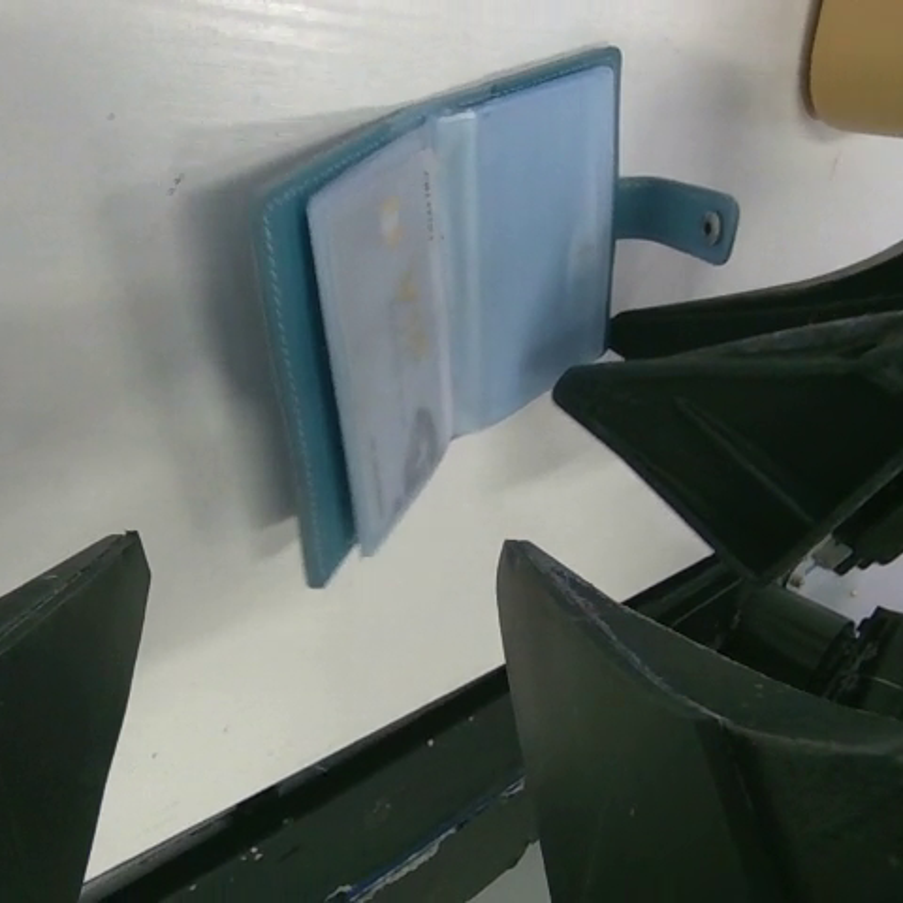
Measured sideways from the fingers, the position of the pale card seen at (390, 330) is 1.4 centimetres to the right.
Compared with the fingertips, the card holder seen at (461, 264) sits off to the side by 3.5 centimetres to the right.
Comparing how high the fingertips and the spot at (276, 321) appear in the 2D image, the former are lower.
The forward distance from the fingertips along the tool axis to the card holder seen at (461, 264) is 10.6 centimetres.
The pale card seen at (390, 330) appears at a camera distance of 20.9 centimetres.
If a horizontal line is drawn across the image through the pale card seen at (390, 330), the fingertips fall below it.
